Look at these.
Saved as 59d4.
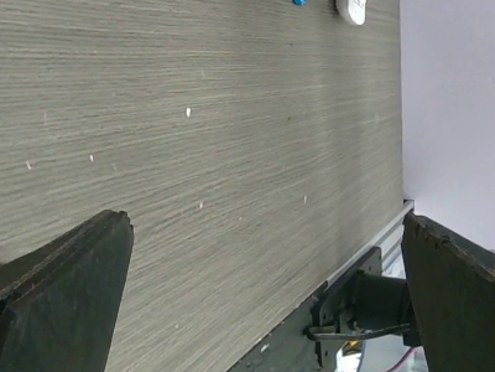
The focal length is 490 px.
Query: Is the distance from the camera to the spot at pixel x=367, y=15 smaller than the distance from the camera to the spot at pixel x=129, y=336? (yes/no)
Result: No
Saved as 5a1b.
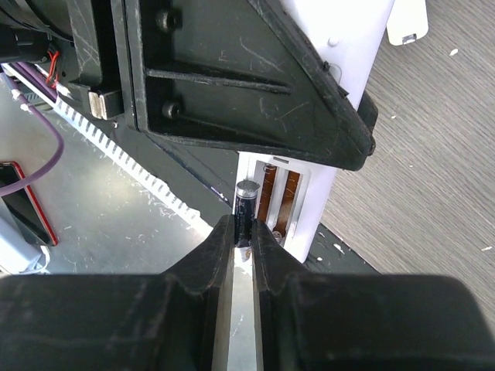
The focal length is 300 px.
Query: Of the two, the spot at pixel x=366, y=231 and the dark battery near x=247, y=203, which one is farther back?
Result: The spot at pixel x=366, y=231
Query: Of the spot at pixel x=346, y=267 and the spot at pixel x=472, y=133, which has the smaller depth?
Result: The spot at pixel x=472, y=133
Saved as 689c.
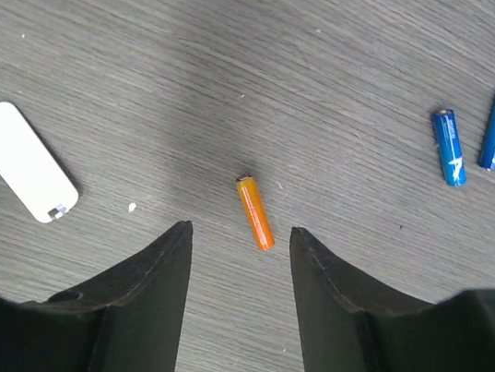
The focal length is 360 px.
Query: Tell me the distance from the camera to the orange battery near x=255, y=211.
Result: 19.5 centimeters
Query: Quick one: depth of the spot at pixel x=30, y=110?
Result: 17.7 centimeters
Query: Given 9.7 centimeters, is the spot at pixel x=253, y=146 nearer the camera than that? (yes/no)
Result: No
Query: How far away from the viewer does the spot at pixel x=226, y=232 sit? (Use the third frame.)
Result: 20.6 centimeters
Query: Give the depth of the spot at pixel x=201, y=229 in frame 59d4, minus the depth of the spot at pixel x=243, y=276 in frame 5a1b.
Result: -8.1 centimeters
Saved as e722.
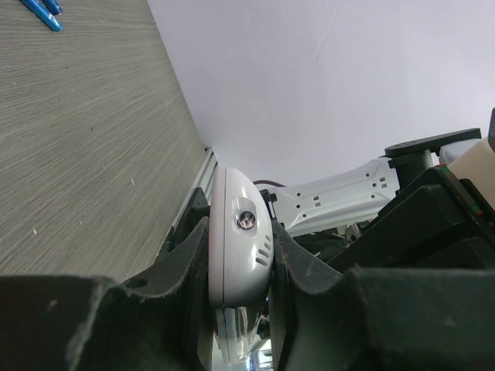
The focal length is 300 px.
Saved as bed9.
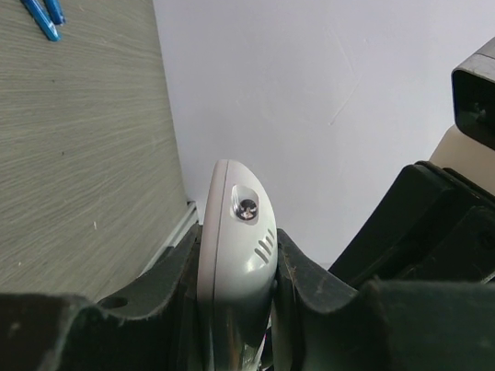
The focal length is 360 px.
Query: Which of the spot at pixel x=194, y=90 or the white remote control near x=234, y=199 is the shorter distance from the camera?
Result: The white remote control near x=234, y=199
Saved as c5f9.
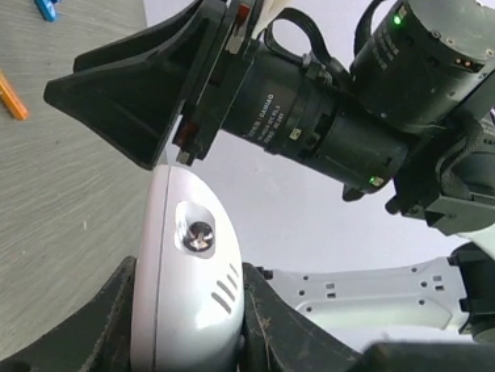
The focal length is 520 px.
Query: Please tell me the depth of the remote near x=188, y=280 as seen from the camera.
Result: 9.2 centimeters
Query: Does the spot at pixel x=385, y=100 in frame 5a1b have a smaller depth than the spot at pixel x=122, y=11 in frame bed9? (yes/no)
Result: Yes
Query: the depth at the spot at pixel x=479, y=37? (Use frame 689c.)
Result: 18.7 centimeters
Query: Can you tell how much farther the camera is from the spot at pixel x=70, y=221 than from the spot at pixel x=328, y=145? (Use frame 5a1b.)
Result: 37.0 centimeters
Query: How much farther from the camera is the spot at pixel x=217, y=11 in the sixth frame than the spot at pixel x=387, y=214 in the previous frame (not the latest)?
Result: 8.2 centimeters
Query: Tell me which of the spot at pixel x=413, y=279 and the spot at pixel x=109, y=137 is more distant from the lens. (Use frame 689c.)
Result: The spot at pixel x=413, y=279
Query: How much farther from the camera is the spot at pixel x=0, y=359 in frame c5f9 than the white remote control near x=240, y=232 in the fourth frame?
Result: 20.7 centimeters
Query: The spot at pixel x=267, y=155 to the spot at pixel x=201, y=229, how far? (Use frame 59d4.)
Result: 9.9 centimeters
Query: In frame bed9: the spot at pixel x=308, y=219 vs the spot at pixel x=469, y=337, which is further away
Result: The spot at pixel x=308, y=219
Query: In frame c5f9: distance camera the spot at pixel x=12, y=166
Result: 34.2 centimeters
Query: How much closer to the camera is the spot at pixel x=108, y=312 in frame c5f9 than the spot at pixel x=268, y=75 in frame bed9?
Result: 59.8 centimeters
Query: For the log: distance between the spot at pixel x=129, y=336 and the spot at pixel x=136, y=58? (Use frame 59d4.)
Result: 15.4 centimeters
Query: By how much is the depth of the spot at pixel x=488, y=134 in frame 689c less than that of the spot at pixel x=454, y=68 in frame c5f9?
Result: 4.5 centimeters
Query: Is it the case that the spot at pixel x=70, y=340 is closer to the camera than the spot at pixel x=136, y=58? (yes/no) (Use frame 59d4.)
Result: Yes
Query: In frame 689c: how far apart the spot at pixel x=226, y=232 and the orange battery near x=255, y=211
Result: 2.4 centimeters
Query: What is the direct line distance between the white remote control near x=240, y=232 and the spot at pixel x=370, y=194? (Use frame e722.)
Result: 40.7 centimeters
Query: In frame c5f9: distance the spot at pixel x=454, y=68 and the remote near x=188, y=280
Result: 19.6 centimeters
